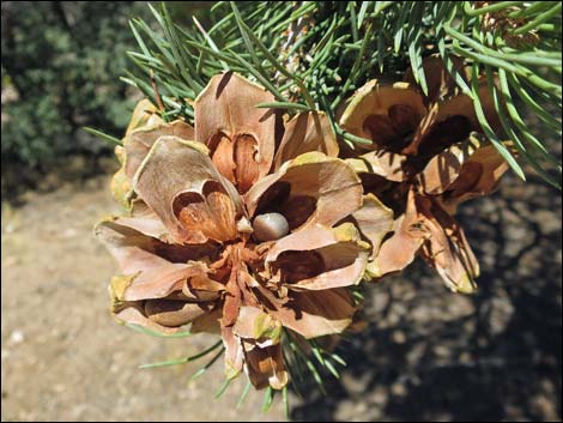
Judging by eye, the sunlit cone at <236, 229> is 200mm from the camera.
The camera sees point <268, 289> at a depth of 201mm.
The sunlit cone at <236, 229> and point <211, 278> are 12mm apart.
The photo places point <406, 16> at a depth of 201mm.
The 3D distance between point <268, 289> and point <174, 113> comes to 48mm.
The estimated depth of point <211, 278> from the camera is 201mm.
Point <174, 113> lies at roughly 214mm from the camera.
